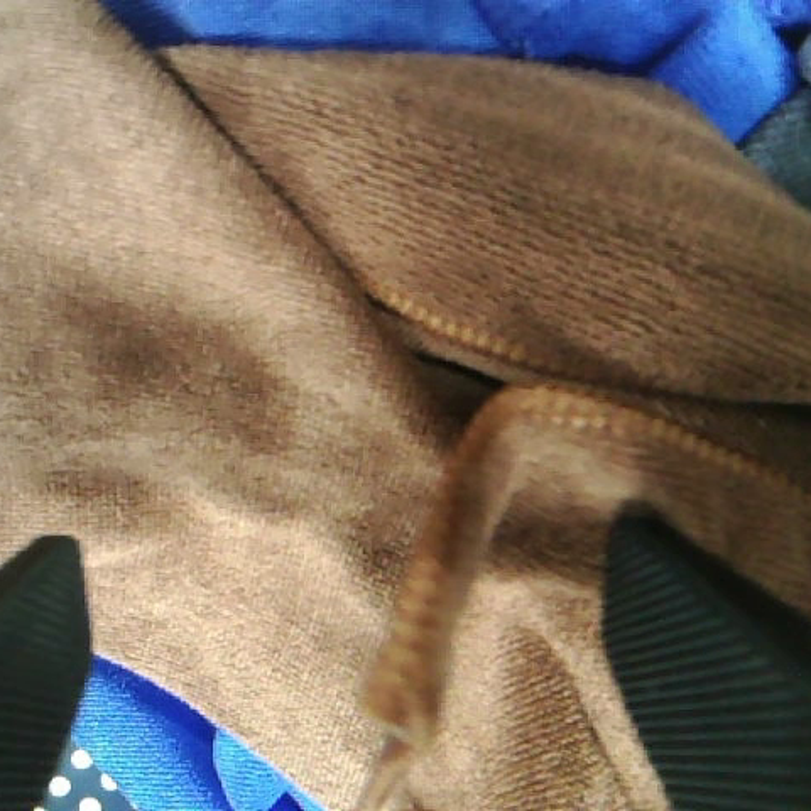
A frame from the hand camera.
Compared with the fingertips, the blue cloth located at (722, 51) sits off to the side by 54 mm right.
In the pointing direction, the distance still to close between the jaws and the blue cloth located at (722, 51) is 23 mm.
